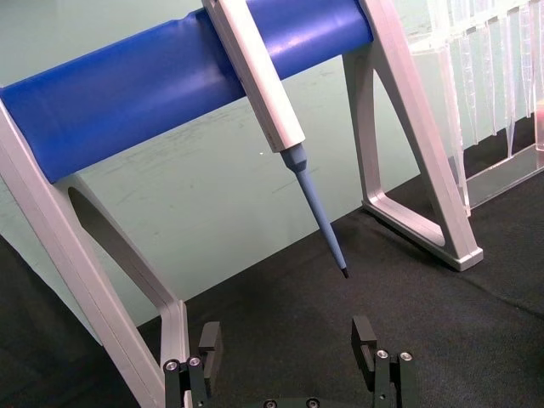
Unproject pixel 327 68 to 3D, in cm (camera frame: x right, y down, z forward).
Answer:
(11.1, -26.7, 68.3)

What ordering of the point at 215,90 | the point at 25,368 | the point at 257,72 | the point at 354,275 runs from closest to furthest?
the point at 257,72
the point at 215,90
the point at 354,275
the point at 25,368

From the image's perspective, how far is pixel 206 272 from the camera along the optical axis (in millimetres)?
726

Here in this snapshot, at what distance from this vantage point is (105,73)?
9.26 inches

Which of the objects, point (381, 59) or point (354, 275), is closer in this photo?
point (381, 59)

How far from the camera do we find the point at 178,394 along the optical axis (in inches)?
5.45

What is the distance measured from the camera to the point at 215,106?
255mm

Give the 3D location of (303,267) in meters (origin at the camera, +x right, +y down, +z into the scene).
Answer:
(0.034, 0.077, 0.380)

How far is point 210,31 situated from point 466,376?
29.4 cm

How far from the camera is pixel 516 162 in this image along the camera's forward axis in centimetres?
37.9

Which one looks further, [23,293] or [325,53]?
[23,293]

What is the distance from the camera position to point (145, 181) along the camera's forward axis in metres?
0.637

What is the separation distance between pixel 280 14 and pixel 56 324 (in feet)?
2.071

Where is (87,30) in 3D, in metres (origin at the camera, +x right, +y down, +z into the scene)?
(-0.310, -0.281, 0.551)

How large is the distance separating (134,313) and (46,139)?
1.835ft

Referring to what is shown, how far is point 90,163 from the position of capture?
9.56 inches

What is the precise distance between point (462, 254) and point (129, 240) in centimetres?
30.9

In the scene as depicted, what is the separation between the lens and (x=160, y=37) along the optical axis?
238 millimetres

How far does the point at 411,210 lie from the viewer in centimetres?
40.8

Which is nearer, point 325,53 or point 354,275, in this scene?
point 325,53

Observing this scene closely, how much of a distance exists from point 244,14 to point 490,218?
29.1cm

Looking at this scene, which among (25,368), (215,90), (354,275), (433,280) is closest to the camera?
(215,90)

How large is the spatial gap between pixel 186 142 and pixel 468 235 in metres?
0.508
